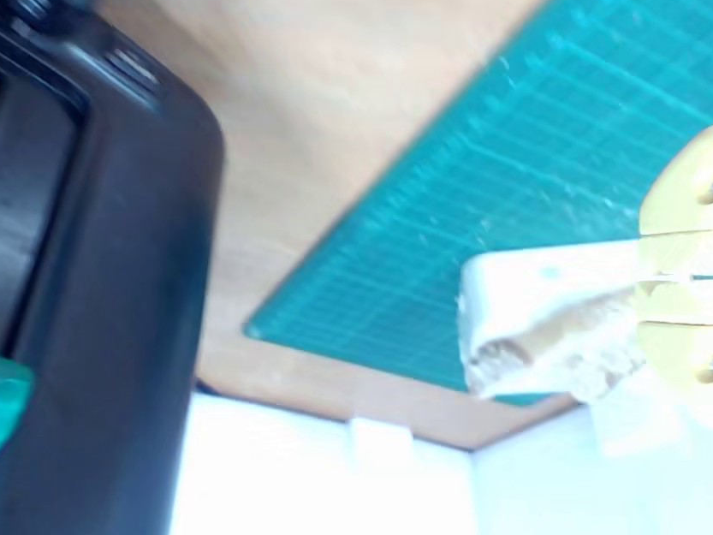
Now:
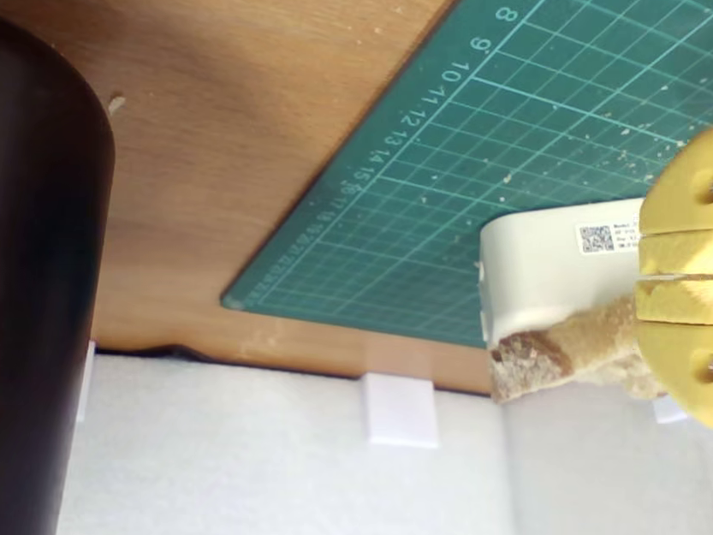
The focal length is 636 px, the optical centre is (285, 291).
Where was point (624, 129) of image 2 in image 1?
[568, 189]
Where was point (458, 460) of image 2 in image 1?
[432, 500]
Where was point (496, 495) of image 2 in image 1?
[465, 534]
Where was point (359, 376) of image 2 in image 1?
[347, 419]
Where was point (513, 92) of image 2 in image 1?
[492, 156]
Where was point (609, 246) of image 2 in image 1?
[557, 278]
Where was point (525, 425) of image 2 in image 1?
[490, 471]
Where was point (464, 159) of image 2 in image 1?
[454, 206]
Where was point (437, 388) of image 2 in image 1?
[415, 434]
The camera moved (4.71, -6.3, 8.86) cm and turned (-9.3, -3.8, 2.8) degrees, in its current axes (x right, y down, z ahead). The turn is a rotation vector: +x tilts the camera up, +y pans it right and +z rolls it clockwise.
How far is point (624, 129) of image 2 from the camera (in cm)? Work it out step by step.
In image 1: (568, 189)
Lens distortion: small
Without the rotation = (568, 189) rotated by (9.3, 3.8, -2.8) degrees = (626, 58)
Shift in y = 58 − 129 = -71 px
Pixels from centre = 58 − 291 = -233 px
Depth = (focal length × move down − pixels from centre × move ahead) ÷ shift = (636 × (-6.3) − (-233) × 8.86) ÷ (-71) = (-4006.8 − (-2064.38)) ÷ (-71) = -1942.42 ÷ (-71) = 27.4 cm
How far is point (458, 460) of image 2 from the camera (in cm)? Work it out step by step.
In image 1: (432, 500)
Lens distortion: small
Without the rotation = (432, 500) rotated by (9.3, 3.8, -2.8) degrees = (478, 385)
Shift in y = 385 − 460 = -75 px
Pixels from centre = 385 − 291 = 94 px
Depth = (focal length × move down − pixels from centre × move ahead) ÷ shift = (636 × (-6.3) − 94 × 8.86) ÷ (-75) = (-4006.8 − 832.84) ÷ (-75) = -4839.64 ÷ (-75) = 64.5 cm
